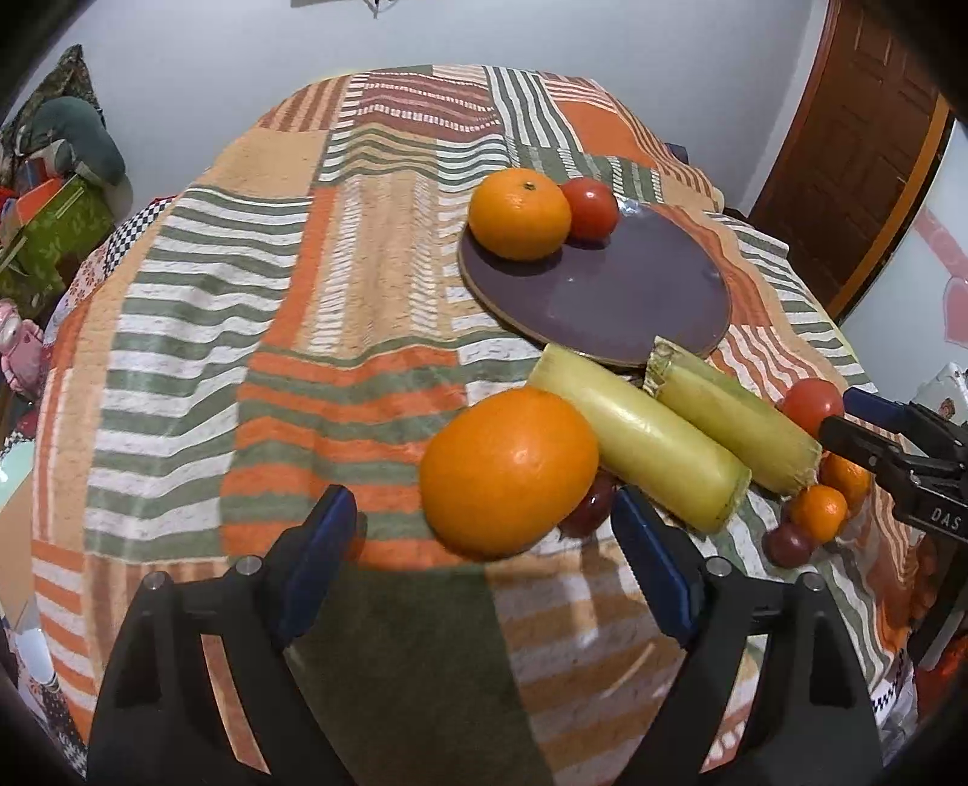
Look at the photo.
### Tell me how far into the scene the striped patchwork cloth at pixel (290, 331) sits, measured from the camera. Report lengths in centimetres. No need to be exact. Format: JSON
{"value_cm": 19}

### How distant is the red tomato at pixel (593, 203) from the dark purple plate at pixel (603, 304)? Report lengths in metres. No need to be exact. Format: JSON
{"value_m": 0.08}

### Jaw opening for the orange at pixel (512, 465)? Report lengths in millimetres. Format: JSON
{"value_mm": 62}

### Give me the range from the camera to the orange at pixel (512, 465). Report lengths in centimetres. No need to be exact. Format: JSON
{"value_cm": 10}

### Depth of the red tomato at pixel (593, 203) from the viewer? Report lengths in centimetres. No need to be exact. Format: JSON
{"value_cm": 23}

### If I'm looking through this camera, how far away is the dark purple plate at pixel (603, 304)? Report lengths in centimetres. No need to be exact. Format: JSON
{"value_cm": 22}

